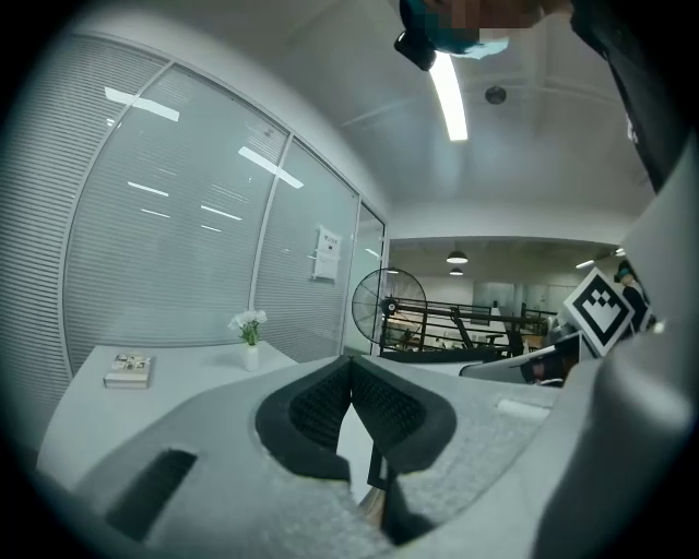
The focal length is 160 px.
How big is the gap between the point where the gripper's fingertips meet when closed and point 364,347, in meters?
2.59

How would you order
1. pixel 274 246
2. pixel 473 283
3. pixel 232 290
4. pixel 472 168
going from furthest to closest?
pixel 473 283 → pixel 472 168 → pixel 274 246 → pixel 232 290

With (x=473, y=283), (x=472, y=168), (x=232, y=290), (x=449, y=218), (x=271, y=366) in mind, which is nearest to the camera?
(x=271, y=366)

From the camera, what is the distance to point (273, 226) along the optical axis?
108.4 centimetres

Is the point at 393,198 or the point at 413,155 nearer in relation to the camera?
the point at 413,155

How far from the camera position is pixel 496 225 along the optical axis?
6.505 feet

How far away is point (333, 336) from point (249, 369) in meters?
1.17

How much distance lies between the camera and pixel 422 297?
149.8 centimetres

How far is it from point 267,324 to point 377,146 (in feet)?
8.32

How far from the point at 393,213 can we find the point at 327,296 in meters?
2.17

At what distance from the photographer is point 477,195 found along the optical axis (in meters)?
2.19

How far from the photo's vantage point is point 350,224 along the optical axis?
73.28 inches

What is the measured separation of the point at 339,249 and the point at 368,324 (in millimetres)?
857

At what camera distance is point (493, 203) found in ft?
6.69

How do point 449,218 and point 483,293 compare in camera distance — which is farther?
point 483,293

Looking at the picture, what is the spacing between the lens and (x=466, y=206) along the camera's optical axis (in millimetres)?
2268

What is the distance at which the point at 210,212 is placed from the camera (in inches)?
28.54

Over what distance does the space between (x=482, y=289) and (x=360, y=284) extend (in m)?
6.68

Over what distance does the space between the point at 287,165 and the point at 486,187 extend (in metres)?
2.92

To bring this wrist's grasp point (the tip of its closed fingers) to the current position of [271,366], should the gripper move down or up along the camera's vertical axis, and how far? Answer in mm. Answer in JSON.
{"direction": "down", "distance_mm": 390}

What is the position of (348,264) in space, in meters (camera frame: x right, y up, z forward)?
(-0.021, 0.157, 1.902)

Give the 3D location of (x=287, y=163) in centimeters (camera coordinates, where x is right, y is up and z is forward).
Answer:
(-49.9, 91.5, 110.8)

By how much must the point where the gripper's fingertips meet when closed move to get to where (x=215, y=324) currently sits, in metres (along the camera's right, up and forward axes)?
(-0.801, -0.221, 0.682)

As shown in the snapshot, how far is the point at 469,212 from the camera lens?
224.0 centimetres

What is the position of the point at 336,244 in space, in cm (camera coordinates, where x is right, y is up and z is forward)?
(-14.3, 35.4, 167.6)

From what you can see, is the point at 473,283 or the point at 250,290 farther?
the point at 473,283

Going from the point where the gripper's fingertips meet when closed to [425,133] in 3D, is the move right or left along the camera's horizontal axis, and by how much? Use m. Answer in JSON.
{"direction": "right", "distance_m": 0.936}
